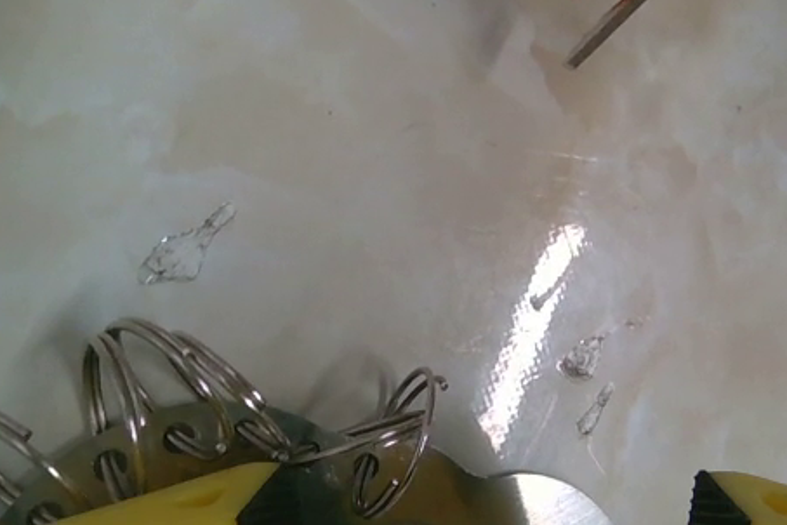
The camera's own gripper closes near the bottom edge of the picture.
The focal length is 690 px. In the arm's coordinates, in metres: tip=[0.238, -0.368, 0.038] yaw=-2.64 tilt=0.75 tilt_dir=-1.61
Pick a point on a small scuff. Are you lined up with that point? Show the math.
Small scuff: at (176, 259)
Where the gripper would land if lowered vertically: (434, 477)
Error right in the image ≈ -0.043 m
Error up in the image ≈ 0.034 m
Image right, in the arm's axes = (cos(yaw), sin(yaw)) = (cos(-2.64), sin(-2.64)) = (-0.877, -0.481)
Image up, in the arm's axes = (-sin(yaw), cos(yaw)) = (0.481, -0.877)
Move = error right × image right + error up × image up = -0.043 × (-0.877, -0.481) + 0.034 × (0.481, -0.877) = (0.054, -0.009) m
Target = tip + move = (0.238, -0.368) + (0.054, -0.009) = (0.292, -0.377) m
Distance to move = √(0.054² + (-0.009)²) = 0.055 m
Lined up (within 0.02 m)? 0.055 ≥ 0.02, so no
